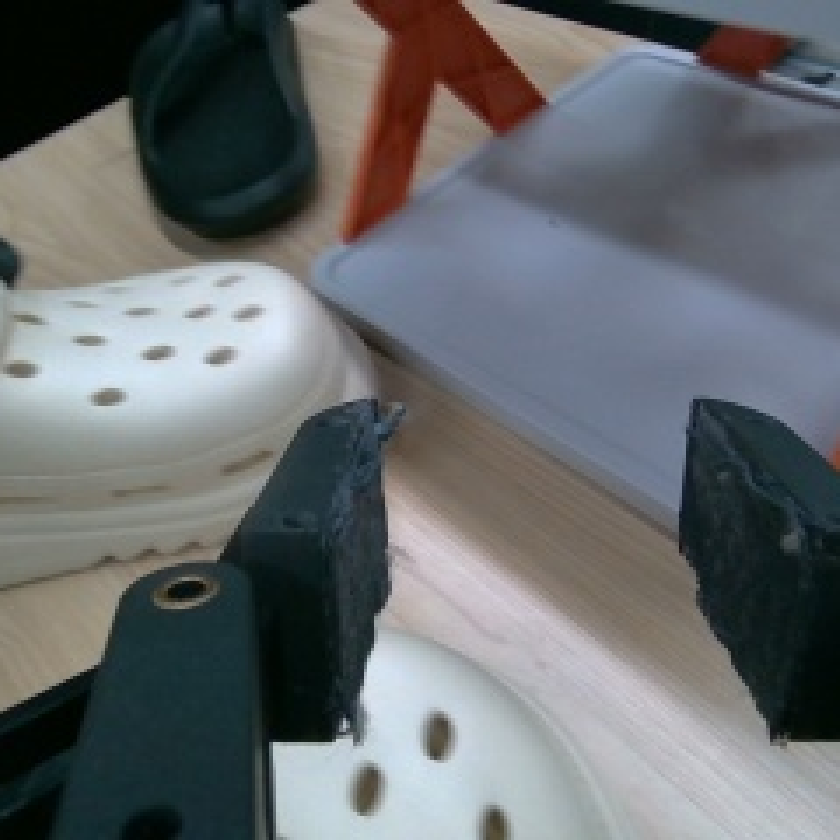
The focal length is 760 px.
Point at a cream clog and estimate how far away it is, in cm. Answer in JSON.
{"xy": [50, 432], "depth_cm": 23.3}
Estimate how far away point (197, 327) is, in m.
0.248
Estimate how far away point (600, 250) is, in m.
0.330
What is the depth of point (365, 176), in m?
0.342
